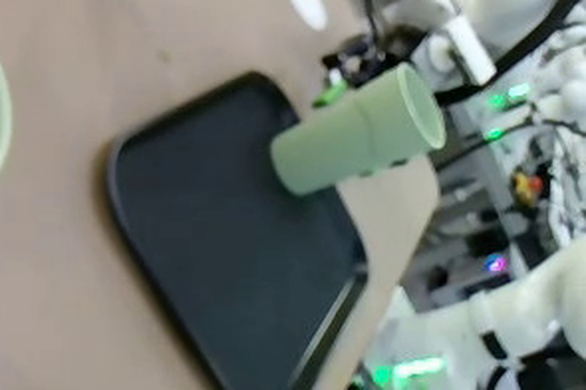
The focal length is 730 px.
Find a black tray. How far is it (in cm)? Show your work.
Pixel: (253, 267)
Edges: (175, 112), (315, 377)
Apparent size = sqrt((315 - 175)^2 + (377 - 112)^2) = 300 px
Actual size: about 26.2 cm
Depth = focal length * actual size / apparent size = 730 * 26.2 / 300 = 63.8 cm
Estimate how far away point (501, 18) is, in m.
0.832
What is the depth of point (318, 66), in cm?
92.7
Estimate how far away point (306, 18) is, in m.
0.953
